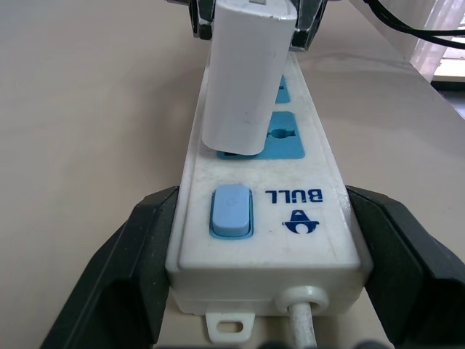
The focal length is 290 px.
Which appears later when sweeping across the photo from right to left, the blue switch @ [231, 205] or the power strip @ [304, 254]? -> the blue switch
Cutting the print down the middle and keeping only the left piece, would you still have most of the power strip @ [304, 254]? -> no
